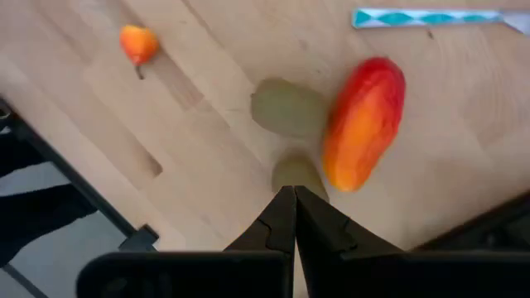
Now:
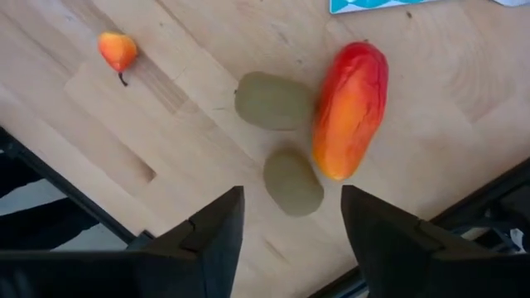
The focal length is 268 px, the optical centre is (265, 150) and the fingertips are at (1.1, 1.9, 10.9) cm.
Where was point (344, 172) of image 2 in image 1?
[353, 184]
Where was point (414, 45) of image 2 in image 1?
[433, 66]
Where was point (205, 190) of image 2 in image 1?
[210, 190]
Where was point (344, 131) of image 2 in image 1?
[357, 144]
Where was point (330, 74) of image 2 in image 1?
[348, 86]
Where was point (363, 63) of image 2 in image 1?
[381, 79]
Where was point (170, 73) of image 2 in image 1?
[187, 70]
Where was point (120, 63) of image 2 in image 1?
[140, 56]
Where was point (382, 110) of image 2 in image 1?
[396, 126]
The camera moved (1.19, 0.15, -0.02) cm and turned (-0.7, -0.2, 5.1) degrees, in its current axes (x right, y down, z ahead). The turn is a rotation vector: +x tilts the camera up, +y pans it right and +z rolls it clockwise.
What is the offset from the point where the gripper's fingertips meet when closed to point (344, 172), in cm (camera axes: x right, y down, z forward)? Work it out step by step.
Match in image 1: (353, 184)
Lens distortion: small
With the camera's turn undone = (353, 184) rotated by (0.7, 0.2, -5.1) degrees = (356, 173)
Shift in x = 356 - 344 = 12 px
Pixels from centre = 356 - 265 = 91 px
Depth = (focal length * move right - pixels from centre * move ahead) / shift = (268 * 1.19 - 91 * (-0.02)) / 12 = (318.92 - (-1.82)) / 12 = 320.74 / 12 = 26.7 cm
Right of the camera = (x - centre x) * depth / focal length = (344 - 265) * 26.7 / 268 = 7.9 cm
Down from the camera = (y - centre y) * depth / focal length = (172 - 150) * 26.7 / 268 = 2.2 cm
Offset = (right, down, depth) - fingertips = (7.9, 2.2, 26.7) - (1.1, 1.9, 10.9) = (6.8, 0.3, 15.8) cm
Between the fingers? no
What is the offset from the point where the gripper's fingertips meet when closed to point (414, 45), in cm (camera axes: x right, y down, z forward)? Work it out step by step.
Match in image 1: (433, 66)
Lens distortion: small
With the camera's turn undone = (433, 66) rotated by (0.7, 0.2, -5.1) degrees = (427, 47)
Shift in x = 427 - 414 = 13 px
Pixels from centre = 427 - 265 = 162 px
Depth = (focal length * move right - pixels from centre * move ahead) / shift = (268 * 1.19 - 162 * (-0.02)) / 13 = (318.92 - (-3.24)) / 13 = 322.16 / 13 = 24.8 cm
Right of the camera: about 14.0 cm
Down from the camera: about -9.8 cm
Offset = (right, down, depth) - fingertips = (14.0, -9.8, 24.8) - (1.1, 1.9, 10.9) = (12.9, -11.7, 13.9) cm
Between the fingers? no
